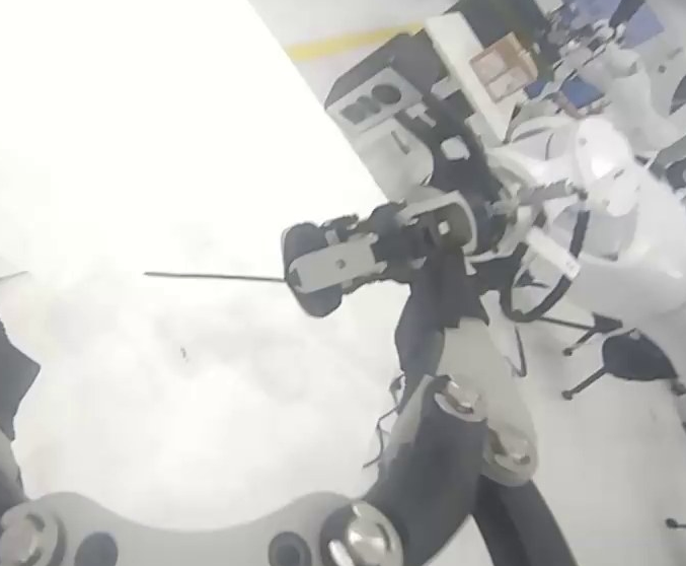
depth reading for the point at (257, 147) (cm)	54.7
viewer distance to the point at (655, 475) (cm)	415.0
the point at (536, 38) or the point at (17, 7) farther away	point at (536, 38)
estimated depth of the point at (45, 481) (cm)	24.4
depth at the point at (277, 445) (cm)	40.6
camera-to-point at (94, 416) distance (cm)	27.9
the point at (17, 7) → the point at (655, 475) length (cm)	472.7
